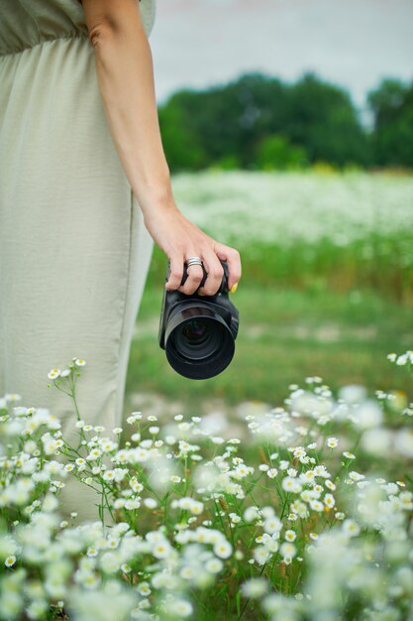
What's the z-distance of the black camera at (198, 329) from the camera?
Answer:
About 113 cm
